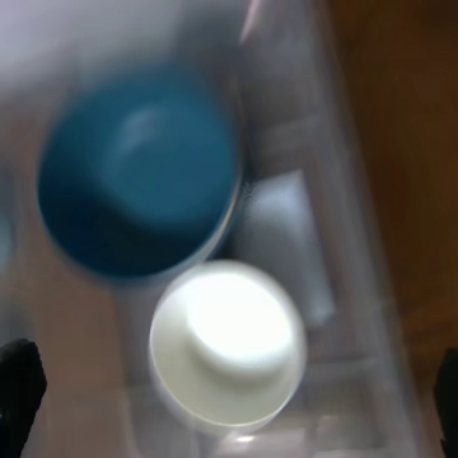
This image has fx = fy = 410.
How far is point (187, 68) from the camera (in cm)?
39.8
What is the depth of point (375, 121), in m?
0.344
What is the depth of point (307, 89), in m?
0.363
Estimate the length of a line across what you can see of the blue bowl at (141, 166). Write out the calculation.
Actual span ≈ 15.9 cm
Opposite edges: (40, 205), (236, 144)
Apparent span = √((236 − 40)² + (205 − 144)²) = 205 px
